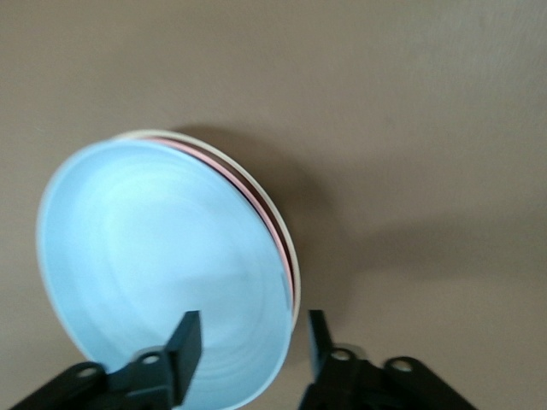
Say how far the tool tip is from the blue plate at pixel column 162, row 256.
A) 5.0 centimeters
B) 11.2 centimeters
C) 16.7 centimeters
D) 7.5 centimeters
B) 11.2 centimeters

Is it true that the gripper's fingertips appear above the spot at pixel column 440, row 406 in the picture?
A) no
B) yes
B) yes

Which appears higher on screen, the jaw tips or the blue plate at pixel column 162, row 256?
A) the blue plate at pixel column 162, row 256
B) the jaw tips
A) the blue plate at pixel column 162, row 256

